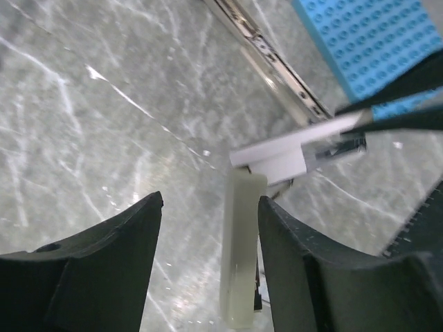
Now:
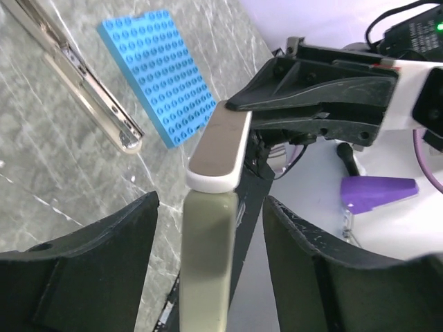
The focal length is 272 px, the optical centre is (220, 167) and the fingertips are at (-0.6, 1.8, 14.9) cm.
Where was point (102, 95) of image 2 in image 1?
[291, 81]
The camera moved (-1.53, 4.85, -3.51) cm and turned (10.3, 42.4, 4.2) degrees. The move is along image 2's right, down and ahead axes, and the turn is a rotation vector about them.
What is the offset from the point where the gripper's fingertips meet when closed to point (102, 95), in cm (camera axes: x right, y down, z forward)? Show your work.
Same point in image 1: (291, 81)
Lens distortion: small
With the camera's turn undone = (291, 81) rotated by (-10.3, -42.4, -4.2) degrees = (72, 132)
Disparity in y = 132 - 95 = 37 px
Pixels from centre = 132 - 167 = -35 px
Depth = (focal length · move down - pixels from centre · move ahead) / disparity = (272 · 4.85 - (-35) · (-3.51)) / 37 = (1319.2 - 122.85) / 37 = 1196.35 / 37 = 32.3 cm
Right of the camera ≈ -14.2 cm
Down from the camera ≈ -8.7 cm
From the fingertips = (right, down, depth) - fingertips = (-14.2, -8.7, 32.3) - (-0.6, 1.8, 14.9) = (-13.6, -10.5, 17.4) cm
Would closing now pinch that exact spot? no
